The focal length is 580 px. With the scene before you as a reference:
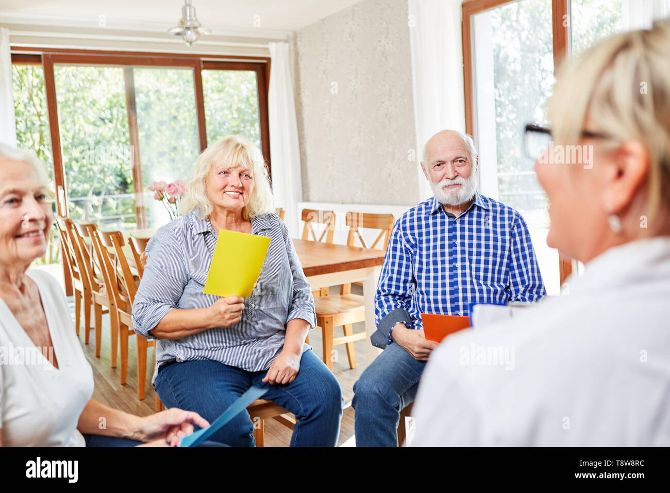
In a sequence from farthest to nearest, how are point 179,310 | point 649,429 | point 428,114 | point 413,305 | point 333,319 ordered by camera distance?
point 428,114 → point 333,319 → point 413,305 → point 179,310 → point 649,429

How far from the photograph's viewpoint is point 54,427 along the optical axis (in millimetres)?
1015

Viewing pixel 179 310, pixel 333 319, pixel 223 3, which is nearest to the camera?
pixel 179 310

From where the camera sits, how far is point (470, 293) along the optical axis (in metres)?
1.93

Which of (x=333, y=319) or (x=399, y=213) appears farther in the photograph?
(x=399, y=213)

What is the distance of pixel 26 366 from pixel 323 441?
0.92 metres

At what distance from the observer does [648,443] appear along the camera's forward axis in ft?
1.74

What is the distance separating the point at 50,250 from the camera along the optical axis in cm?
643

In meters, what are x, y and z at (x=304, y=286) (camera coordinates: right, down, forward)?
(-0.11, 0.14, 1.99)

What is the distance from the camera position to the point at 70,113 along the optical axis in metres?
5.30

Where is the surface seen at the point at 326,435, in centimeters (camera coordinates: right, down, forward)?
(-2, 55, 169)

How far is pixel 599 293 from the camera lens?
20.0 inches

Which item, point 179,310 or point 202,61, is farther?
point 202,61

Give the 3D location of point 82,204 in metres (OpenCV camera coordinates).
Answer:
(-2.37, -0.39, 5.44)

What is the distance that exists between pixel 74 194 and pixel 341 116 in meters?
2.60

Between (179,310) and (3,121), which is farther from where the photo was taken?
(3,121)

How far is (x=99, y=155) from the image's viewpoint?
17.9 feet

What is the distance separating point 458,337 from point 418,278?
149 cm

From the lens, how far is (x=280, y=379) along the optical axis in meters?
1.72

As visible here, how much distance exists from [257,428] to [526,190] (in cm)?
259

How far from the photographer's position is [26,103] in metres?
5.57

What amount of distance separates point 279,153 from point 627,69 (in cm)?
573

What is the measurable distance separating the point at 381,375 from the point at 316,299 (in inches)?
55.7
